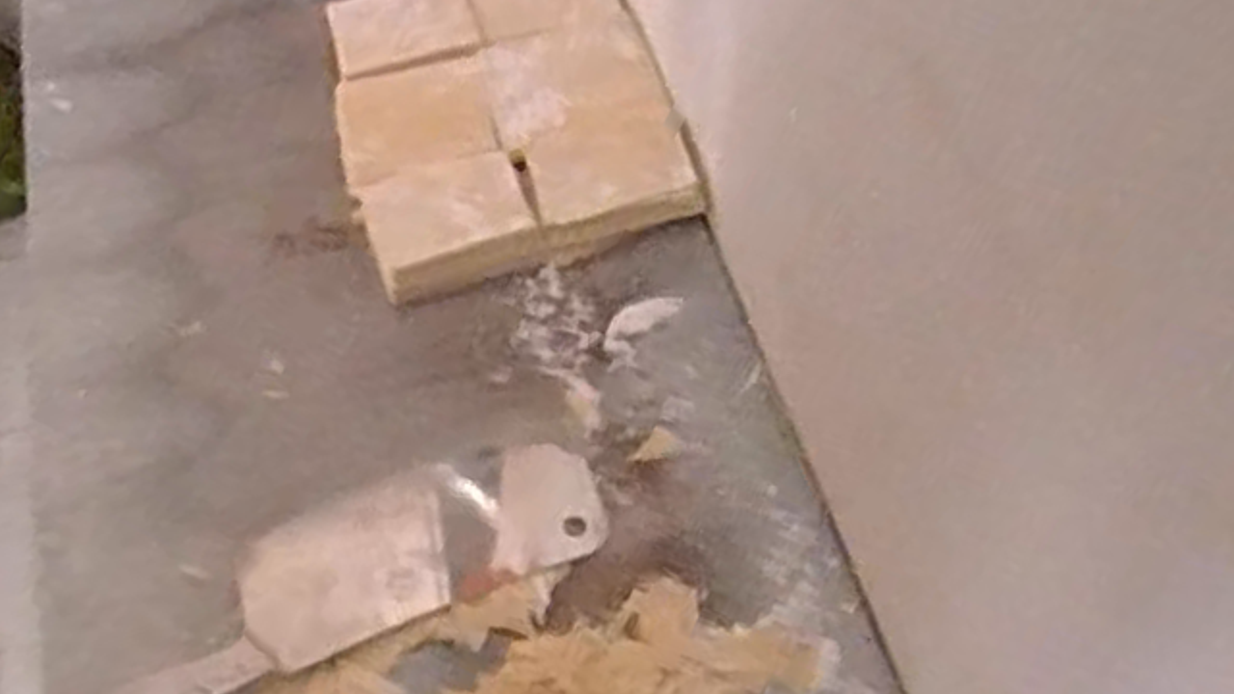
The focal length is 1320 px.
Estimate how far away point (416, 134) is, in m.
0.779
